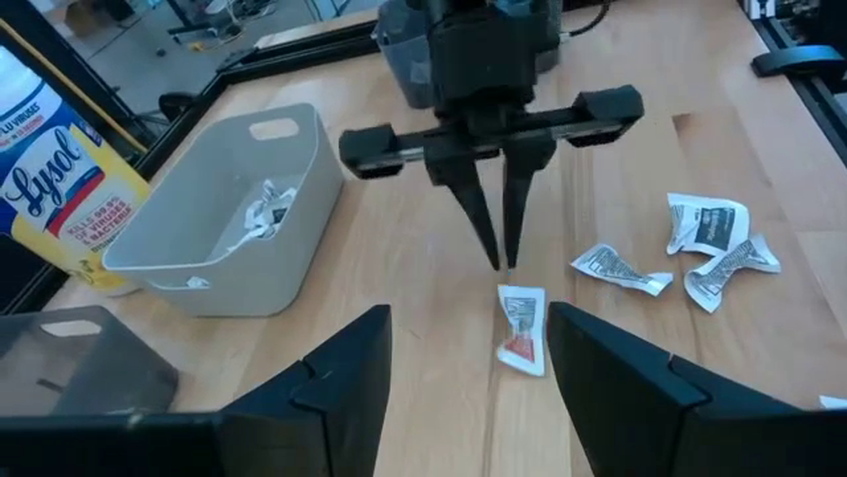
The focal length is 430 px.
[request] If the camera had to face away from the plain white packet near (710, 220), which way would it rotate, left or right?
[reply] left
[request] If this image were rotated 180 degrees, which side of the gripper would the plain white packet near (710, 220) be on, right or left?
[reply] left
